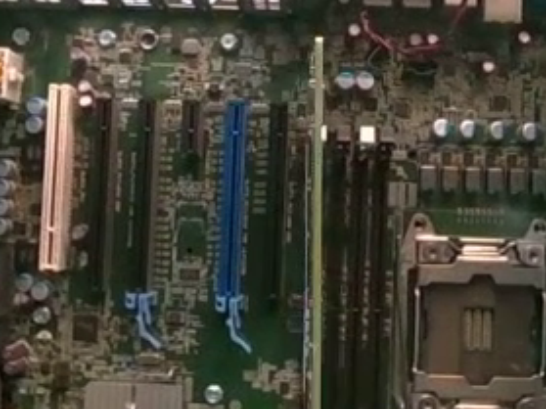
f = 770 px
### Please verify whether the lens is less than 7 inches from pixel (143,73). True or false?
False

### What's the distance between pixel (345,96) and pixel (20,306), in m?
0.180 meters

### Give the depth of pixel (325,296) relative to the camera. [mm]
359 millimeters

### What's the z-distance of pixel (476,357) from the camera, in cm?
35.7 centimeters

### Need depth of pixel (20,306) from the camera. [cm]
35.9 centimeters

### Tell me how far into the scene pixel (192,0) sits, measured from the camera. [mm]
345 millimeters

